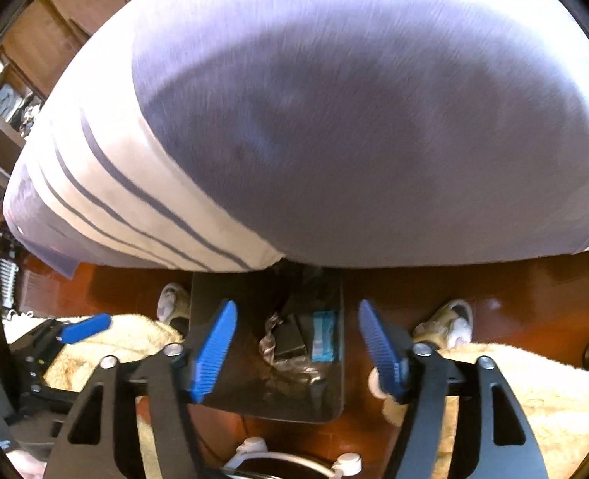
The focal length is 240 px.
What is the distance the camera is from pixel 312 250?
0.659 ft

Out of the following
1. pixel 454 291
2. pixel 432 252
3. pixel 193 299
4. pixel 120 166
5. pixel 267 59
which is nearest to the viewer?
pixel 267 59

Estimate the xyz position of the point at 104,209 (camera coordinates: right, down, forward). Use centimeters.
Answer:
(-14.8, -2.4, 14.1)

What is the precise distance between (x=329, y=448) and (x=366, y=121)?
1.799 ft

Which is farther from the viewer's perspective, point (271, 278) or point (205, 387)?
point (271, 278)

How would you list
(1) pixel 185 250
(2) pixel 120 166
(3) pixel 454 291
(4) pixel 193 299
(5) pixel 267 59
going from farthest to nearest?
(3) pixel 454 291, (4) pixel 193 299, (1) pixel 185 250, (2) pixel 120 166, (5) pixel 267 59

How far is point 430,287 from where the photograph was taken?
1.363ft

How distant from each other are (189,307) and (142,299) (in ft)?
0.738

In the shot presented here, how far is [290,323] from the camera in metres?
0.443

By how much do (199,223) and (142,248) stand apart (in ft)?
0.387

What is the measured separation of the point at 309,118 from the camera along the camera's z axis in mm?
77

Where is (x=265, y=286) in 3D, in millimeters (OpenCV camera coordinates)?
(-59, 95, 479)

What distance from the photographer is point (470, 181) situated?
92 millimetres

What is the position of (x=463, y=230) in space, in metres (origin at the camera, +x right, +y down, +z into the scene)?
(0.121, -0.007, 0.140)

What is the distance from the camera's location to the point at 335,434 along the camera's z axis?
360mm

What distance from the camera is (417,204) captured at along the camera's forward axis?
118 millimetres

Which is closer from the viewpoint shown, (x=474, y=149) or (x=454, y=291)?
(x=474, y=149)

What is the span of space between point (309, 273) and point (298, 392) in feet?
0.785

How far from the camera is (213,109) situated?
75 millimetres

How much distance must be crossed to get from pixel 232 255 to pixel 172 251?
66mm

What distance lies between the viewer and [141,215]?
148 mm

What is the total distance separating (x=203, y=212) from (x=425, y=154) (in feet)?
0.420

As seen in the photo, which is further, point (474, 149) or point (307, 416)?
point (307, 416)
